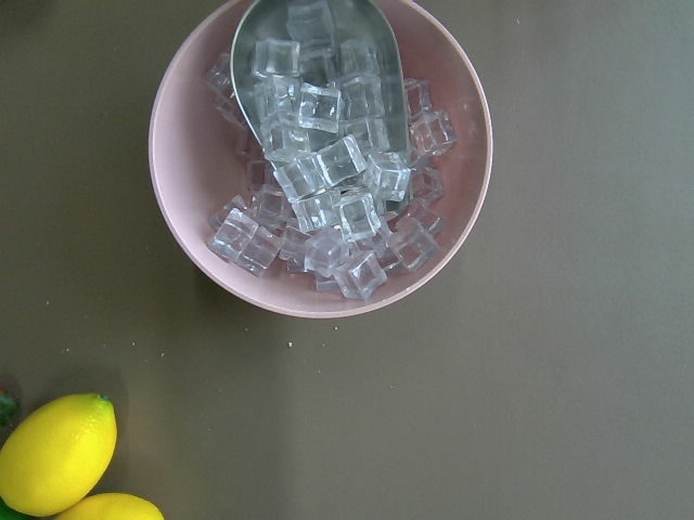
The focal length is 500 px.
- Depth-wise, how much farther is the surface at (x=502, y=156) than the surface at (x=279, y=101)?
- About 8.7 cm
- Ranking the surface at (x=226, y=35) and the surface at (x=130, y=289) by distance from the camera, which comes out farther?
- The surface at (x=130, y=289)
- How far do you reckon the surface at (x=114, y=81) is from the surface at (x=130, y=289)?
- About 16.2 cm
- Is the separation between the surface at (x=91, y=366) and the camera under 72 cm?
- Yep
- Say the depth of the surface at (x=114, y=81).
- About 38.8 cm
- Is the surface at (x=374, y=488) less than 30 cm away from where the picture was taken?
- Nope
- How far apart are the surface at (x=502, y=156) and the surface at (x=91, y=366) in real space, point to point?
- About 35.6 cm
